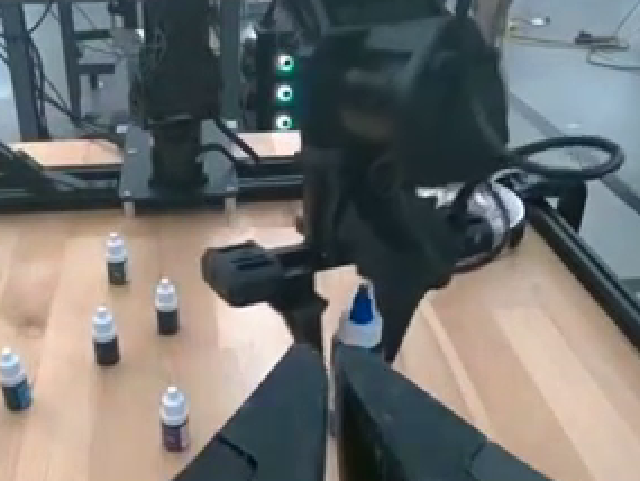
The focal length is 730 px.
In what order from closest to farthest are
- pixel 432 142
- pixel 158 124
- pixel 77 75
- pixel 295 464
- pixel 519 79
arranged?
pixel 295 464
pixel 432 142
pixel 158 124
pixel 77 75
pixel 519 79

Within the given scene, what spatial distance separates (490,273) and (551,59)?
3734 millimetres

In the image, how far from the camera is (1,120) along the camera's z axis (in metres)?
2.605

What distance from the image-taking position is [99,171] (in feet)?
2.610

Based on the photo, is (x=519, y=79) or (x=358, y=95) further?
(x=519, y=79)

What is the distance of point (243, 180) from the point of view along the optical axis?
0.799m

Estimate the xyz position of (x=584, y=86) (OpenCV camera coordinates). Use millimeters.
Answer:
(1287, -752, 3730)

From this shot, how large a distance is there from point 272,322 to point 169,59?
0.263 meters

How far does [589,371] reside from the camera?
578 mm

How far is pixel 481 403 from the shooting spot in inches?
21.30

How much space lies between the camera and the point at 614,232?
8.126 ft

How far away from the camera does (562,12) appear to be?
4.289 meters

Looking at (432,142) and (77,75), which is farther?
(77,75)

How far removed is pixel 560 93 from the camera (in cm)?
365.4

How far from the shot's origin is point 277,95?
8.896 feet

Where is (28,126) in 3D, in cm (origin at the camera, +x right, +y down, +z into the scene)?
(-85.5, -33.2, 208.2)

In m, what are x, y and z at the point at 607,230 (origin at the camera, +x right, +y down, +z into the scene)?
(0.937, -0.031, 2.490)

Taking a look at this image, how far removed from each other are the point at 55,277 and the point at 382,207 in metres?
0.383

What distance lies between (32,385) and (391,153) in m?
0.339

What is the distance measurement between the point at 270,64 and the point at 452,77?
2409mm

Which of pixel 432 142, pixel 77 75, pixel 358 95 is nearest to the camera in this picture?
pixel 432 142

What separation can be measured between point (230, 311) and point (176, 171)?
8.12 inches

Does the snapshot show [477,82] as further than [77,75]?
No
